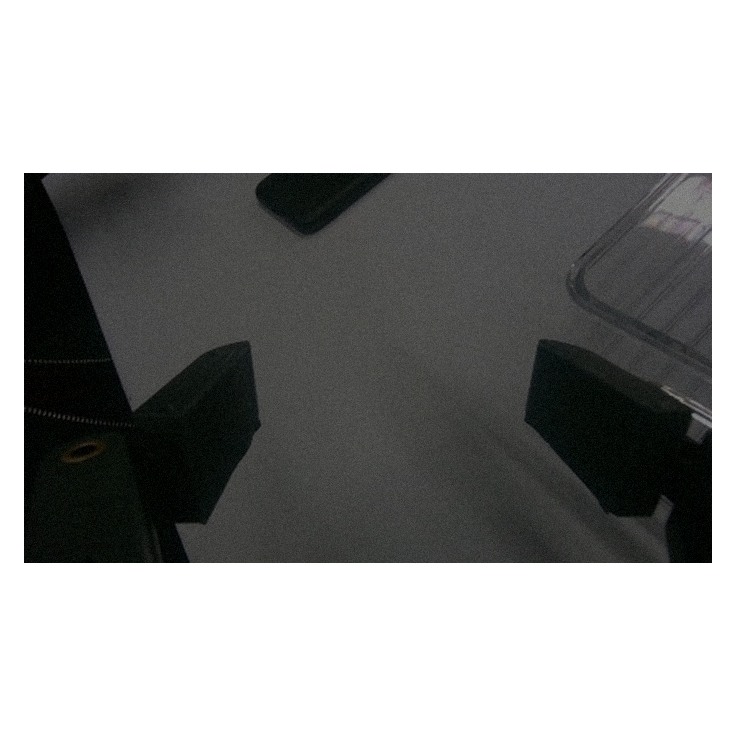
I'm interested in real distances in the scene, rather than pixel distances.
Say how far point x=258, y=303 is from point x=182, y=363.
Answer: 58 mm
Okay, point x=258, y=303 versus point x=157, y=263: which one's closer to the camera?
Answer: point x=258, y=303
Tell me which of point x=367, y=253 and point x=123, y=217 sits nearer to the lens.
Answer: point x=367, y=253
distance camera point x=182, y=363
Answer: 210 mm
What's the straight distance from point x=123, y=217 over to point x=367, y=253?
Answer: 261 mm
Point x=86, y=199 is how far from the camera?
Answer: 365 mm
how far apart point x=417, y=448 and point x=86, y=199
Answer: 435 mm
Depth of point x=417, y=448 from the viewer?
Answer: 146 mm
